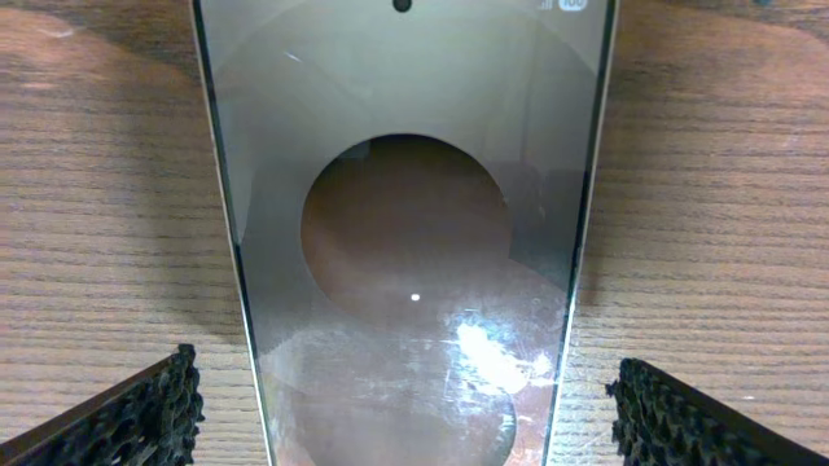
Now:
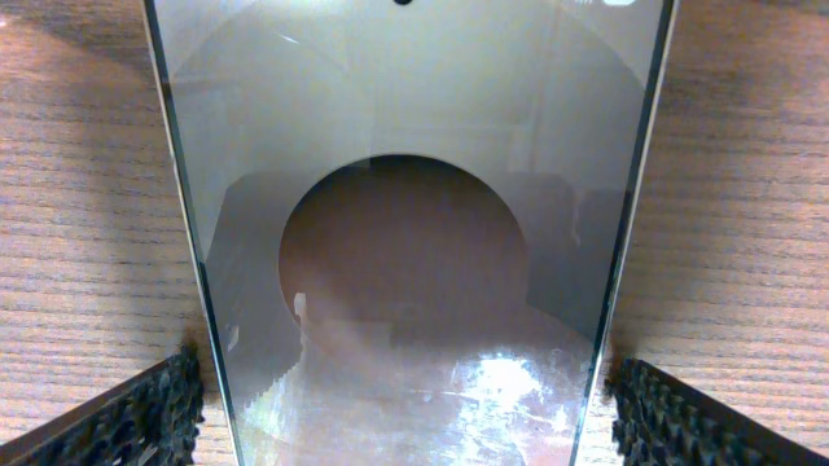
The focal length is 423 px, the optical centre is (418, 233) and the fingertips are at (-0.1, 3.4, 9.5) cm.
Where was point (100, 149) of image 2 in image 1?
[146, 137]
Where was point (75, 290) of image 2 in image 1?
[120, 262]
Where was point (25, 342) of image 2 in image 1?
[73, 311]
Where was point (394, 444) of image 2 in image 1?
[399, 391]
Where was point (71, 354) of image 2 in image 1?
[114, 321]
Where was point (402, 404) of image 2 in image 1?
[406, 353]
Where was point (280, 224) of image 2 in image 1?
[302, 194]
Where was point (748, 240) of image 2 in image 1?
[693, 204]
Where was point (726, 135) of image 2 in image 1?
[669, 115]
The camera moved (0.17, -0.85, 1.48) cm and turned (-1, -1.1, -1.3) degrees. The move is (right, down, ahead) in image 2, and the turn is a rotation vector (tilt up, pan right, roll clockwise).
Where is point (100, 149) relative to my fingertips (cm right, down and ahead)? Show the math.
Same point in image 1: (146, 137)
Lens distortion: small
Corrected for the turn = (146, 137) rotated by (1, 1.1, 1.3) degrees = (159, 124)
Shift in x = 159 - 100 = 59 px
Pixels from centre = 159 - 418 = -259 px
Depth = (focal length * move right - pixels from centre * move ahead) / shift = (423 * 0.17 - (-259) * 1.48) / 59 = (71.91 - (-383.32)) / 59 = 455.23 / 59 = 7.7 cm
Right of the camera = (x - centre x) * depth / focal length = (100 - 418) * 7.7 / 423 = -5.8 cm
Down from the camera = (y - centre y) * depth / focal length = (149 - 233) * 7.7 / 423 = -1.5 cm
From the fingertips = (right, down, depth) - fingertips = (-5.8, -1.5, 7.7) - (-0.1, 3.4, 9.5) = (-5.7, -4.9, -1.8) cm
Would the fingertips close on that exact spot? no
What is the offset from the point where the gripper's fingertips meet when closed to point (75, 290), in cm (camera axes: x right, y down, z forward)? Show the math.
Same point in image 1: (120, 262)
Lens distortion: small
Corrected for the turn = (120, 262) rotated by (1, 1.1, 1.3) degrees = (132, 248)
Shift in x = 132 - 75 = 57 px
Pixels from centre = 132 - 418 = -286 px
Depth = (focal length * move right - pixels from centre * move ahead) / shift = (423 * 0.17 - (-286) * 1.48) / 57 = (71.91 - (-423.28)) / 57 = 495.19 / 57 = 8.7 cm
Right of the camera = (x - centre x) * depth / focal length = (75 - 418) * 8.7 / 423 = -7.1 cm
Down from the camera = (y - centre y) * depth / focal length = (290 - 233) * 8.7 / 423 = 1.2 cm
From the fingertips = (right, down, depth) - fingertips = (-7.1, 1.2, 8.7) - (-0.1, 3.4, 9.5) = (-7.0, -2.2, -0.8) cm
Would the fingertips close on that exact spot? no
